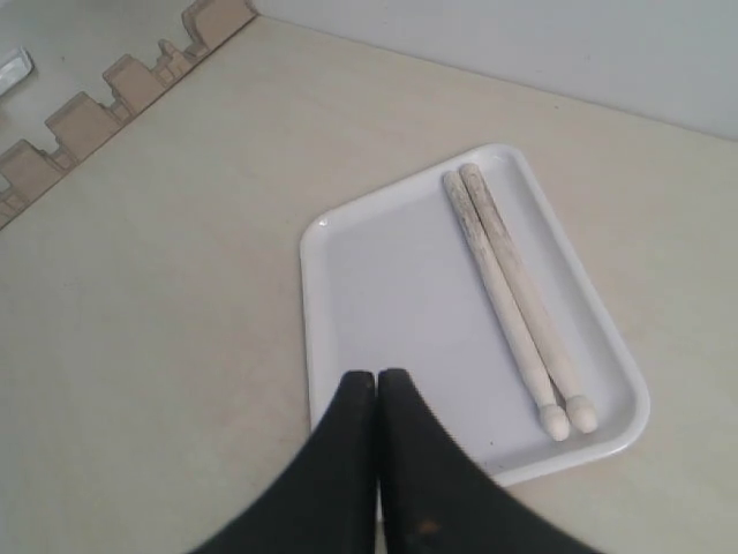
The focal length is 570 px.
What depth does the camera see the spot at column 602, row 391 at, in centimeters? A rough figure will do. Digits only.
32
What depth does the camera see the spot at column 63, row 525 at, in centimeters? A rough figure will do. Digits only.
42
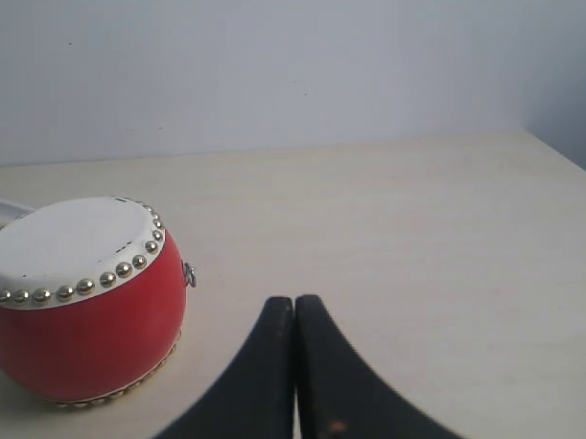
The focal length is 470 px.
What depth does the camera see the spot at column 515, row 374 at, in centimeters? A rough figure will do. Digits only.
35
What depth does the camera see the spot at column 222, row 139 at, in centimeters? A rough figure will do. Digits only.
69
